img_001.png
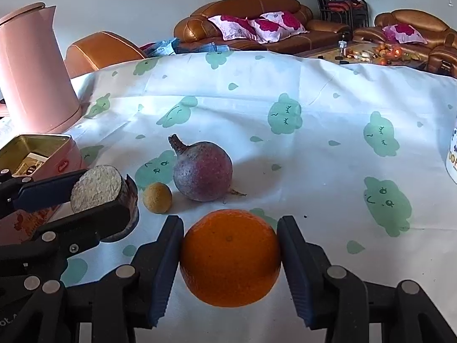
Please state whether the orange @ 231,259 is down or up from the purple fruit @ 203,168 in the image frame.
down

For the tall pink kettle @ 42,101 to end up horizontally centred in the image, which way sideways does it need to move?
right

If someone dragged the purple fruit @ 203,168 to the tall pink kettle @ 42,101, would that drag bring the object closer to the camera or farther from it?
farther

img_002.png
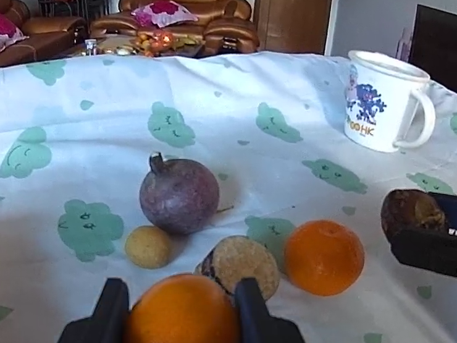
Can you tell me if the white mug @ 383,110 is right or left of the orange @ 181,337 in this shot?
right

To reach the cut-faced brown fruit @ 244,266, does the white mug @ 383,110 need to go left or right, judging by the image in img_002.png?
left

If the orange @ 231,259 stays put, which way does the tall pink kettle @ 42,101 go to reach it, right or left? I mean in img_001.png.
right

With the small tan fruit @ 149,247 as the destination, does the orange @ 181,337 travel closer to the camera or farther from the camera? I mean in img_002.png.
farther

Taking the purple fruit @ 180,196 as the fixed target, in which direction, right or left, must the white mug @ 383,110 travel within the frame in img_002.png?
left

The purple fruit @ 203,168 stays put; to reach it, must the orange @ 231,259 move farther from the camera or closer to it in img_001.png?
farther

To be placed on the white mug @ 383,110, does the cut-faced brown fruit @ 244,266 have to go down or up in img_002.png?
up

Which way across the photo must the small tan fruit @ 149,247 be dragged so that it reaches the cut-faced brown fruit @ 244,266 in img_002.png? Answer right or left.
right

